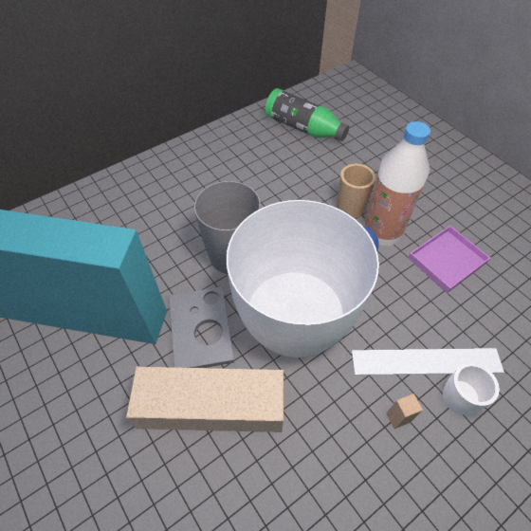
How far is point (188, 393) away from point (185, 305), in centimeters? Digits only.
14.8
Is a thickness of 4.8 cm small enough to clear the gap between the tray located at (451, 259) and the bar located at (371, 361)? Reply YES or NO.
YES
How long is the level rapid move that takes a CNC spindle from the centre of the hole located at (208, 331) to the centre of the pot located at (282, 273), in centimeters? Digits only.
12.6
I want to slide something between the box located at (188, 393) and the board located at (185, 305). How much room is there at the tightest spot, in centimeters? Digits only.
1.2
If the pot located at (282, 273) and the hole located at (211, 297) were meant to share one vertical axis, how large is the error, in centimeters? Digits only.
12.3
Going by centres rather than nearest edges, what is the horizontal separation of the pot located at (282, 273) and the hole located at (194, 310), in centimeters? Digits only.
14.4
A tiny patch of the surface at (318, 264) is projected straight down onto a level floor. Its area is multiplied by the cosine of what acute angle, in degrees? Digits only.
74
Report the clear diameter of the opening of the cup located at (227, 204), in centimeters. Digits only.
8.6
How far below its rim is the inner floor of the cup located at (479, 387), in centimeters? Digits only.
4.5
